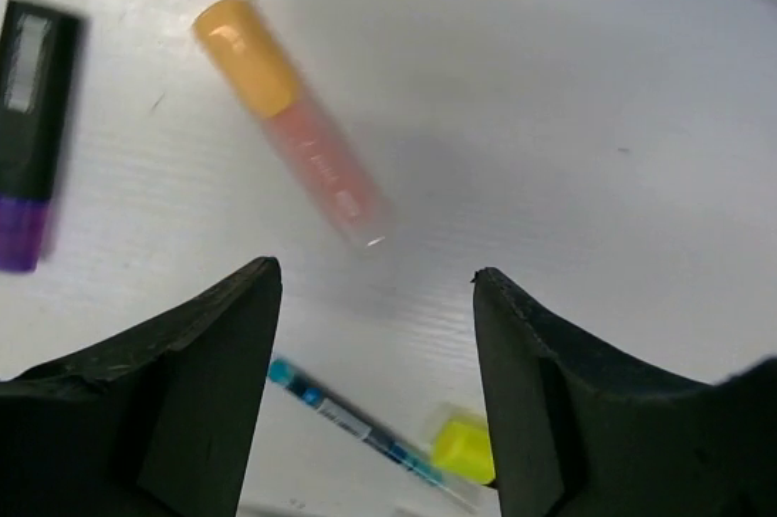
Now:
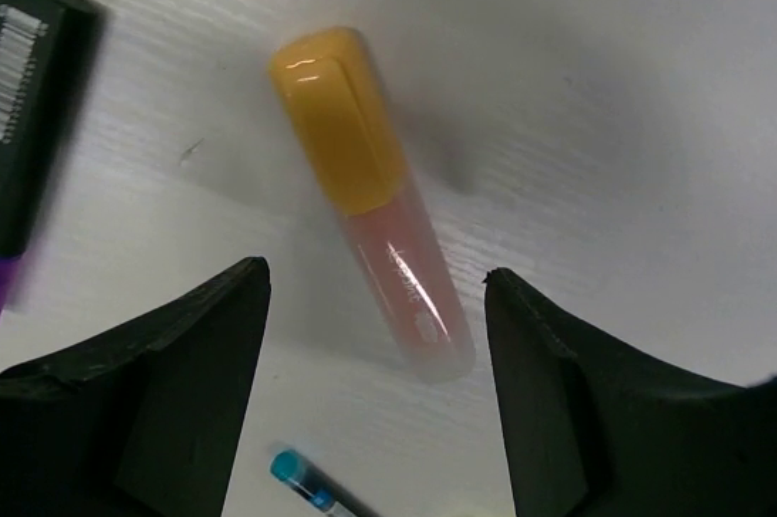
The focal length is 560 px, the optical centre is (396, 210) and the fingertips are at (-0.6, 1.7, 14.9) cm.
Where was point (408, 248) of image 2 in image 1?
[316, 141]
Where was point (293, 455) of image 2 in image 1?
[282, 362]
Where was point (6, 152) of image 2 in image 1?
[30, 120]
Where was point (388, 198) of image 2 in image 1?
[288, 98]
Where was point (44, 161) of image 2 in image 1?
[57, 126]
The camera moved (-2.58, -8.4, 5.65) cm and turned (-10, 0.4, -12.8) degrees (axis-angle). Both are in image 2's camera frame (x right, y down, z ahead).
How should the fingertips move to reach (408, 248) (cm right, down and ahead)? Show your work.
Same point in image 1: (316, 141)
Lens distortion: small
Corrected for the turn = (316, 141) rotated by (10, -0.4, 12.8) degrees = (338, 22)
Shift in y = 22 - 248 = -226 px
Pixels from centre = 22 - 210 = -188 px
Depth = (focal length × move down - pixels from centre × move ahead) / shift = (560 × (-8.4) - (-188) × 5.65) / (-226) = (-4704 - (-1062.2)) / (-226) = -3641.8 / (-226) = 16.1 cm
Right of the camera = (x - centre x) × depth / focal length = (408 - 396) × 16.1 / 560 = 0.3 cm
Down from the camera = (y - centre y) × depth / focal length = (248 - 210) × 16.1 / 560 = 1.1 cm
Offset = (right, down, depth) - fingertips = (0.3, 1.1, 16.1) - (-0.6, 1.7, 14.9) = (0.9, -0.6, 1.2) cm
Between the fingers? maybe
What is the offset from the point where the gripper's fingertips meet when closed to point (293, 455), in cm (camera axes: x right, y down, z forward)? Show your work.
Same point in image 1: (282, 362)
Lens distortion: small
Corrected for the turn = (282, 362) rotated by (10, -0.4, 12.8) degrees = (262, 233)
Shift in y = 233 - 455 = -222 px
Pixels from centre = 233 - 210 = 23 px
Depth = (focal length × move down - pixels from centre × move ahead) / shift = (560 × (-8.4) - 23 × 5.65) / (-222) = (-4704 - 129.95) / (-222) = -4833.95 / (-222) = 21.8 cm
Right of the camera = (x - centre x) × depth / focal length = (293 - 396) × 21.8 / 560 = -4.0 cm
Down from the camera = (y - centre y) × depth / focal length = (455 - 210) × 21.8 / 560 = 9.5 cm
Offset = (right, down, depth) - fingertips = (-4.0, 9.5, 21.8) - (-0.6, 1.7, 14.9) = (-3.4, 7.8, 6.9) cm
Between the fingers? no
